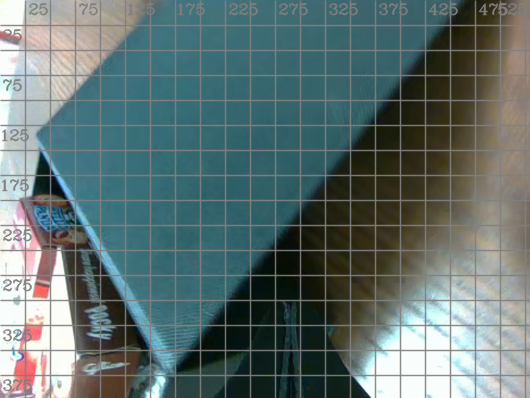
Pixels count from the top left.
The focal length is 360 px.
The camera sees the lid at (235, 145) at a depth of 12.6 centimeters.
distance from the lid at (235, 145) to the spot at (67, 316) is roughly 9.9 centimeters
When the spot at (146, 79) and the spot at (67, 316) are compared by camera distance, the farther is the spot at (146, 79).
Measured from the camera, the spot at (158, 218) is 13.1 centimeters away.
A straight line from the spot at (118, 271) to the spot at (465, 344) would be 12.3 centimeters long.
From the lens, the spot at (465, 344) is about 11.8 centimeters away.
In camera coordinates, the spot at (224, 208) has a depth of 11.5 centimeters.
